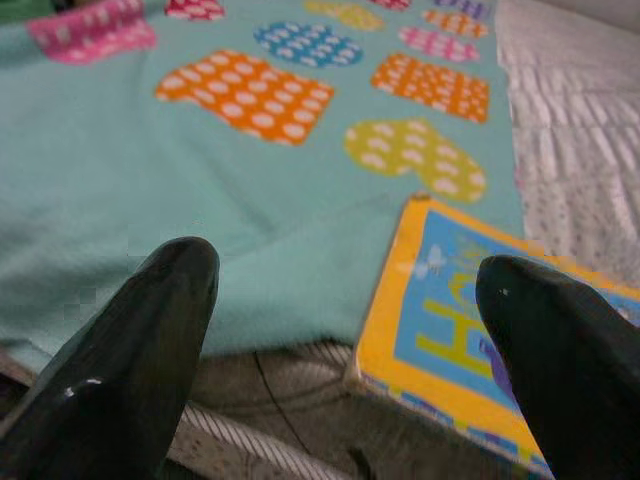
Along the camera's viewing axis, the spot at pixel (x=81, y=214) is 22.7 cm out.
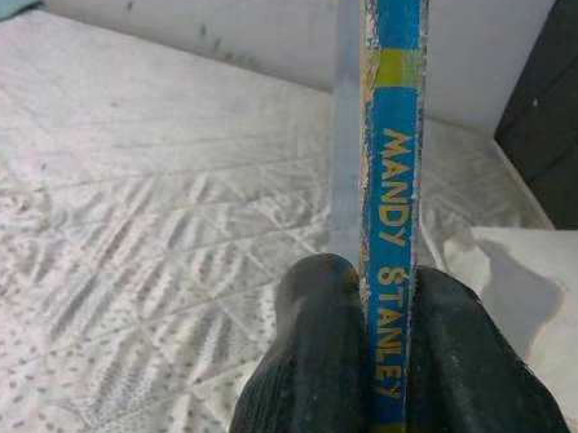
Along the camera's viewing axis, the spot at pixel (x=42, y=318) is 57.4 cm out.
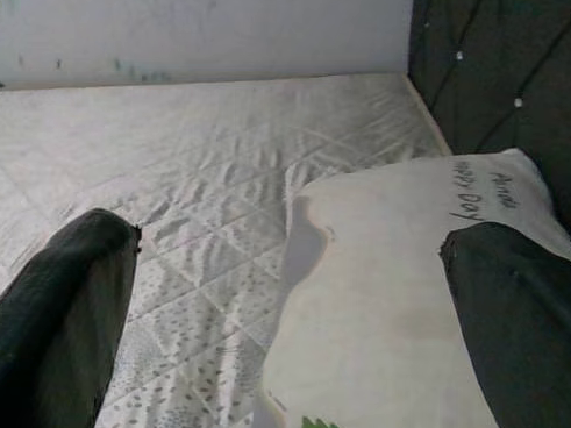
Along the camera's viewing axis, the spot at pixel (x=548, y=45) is 58.9 cm out.
